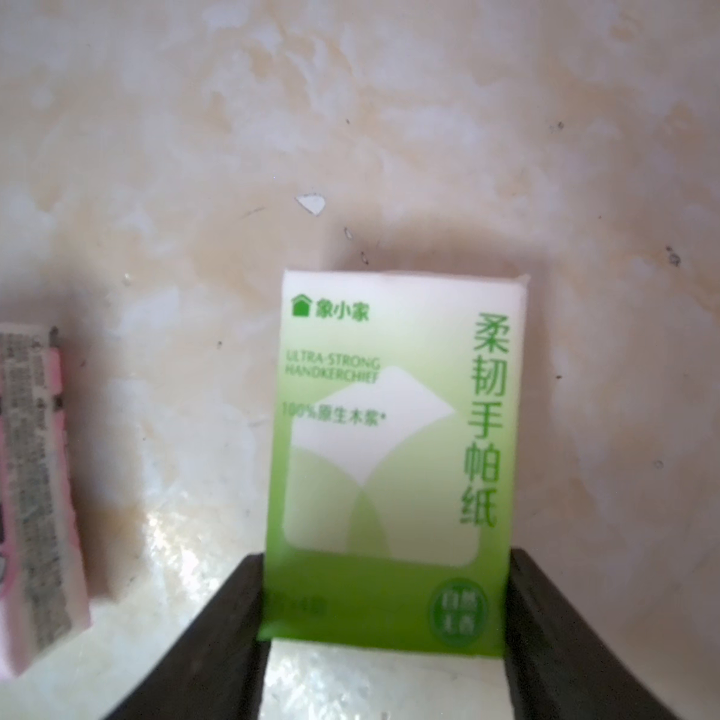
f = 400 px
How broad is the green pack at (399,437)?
Around 4.9 cm.
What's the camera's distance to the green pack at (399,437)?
Around 8.1 cm.
